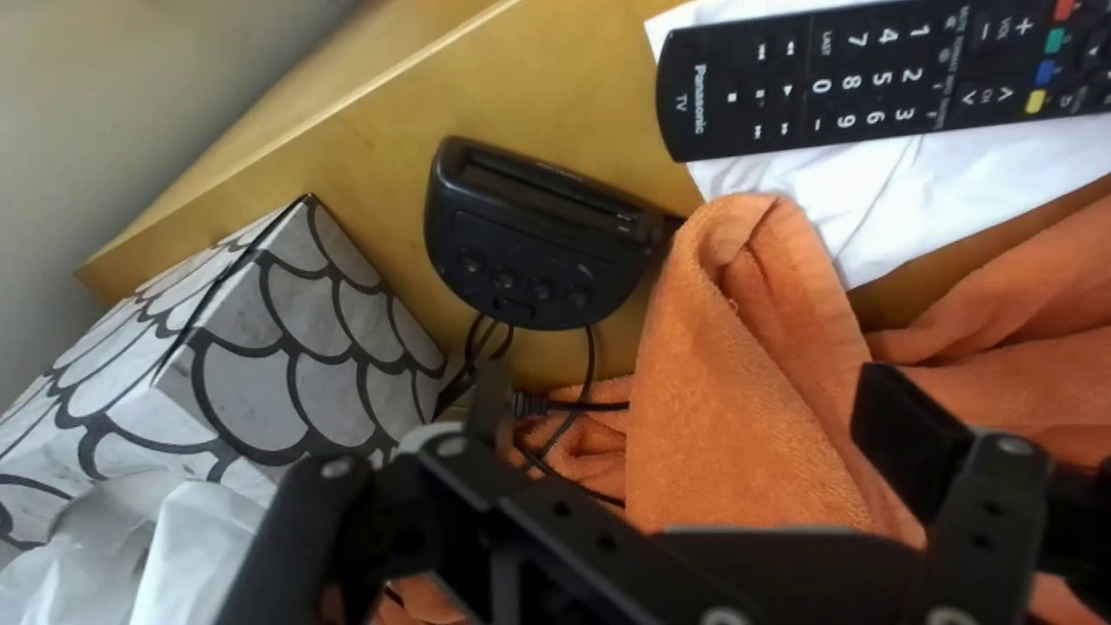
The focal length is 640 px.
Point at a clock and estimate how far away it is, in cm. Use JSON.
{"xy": [542, 229], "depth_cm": 24.9}
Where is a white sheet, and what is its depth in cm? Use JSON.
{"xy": [885, 191], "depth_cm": 26.1}
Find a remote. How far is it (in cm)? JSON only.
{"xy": [885, 78], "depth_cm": 23.2}
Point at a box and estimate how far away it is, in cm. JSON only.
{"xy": [287, 364], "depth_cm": 23.6}
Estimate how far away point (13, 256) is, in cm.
33.6
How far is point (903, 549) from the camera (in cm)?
9.2
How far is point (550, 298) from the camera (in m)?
0.266
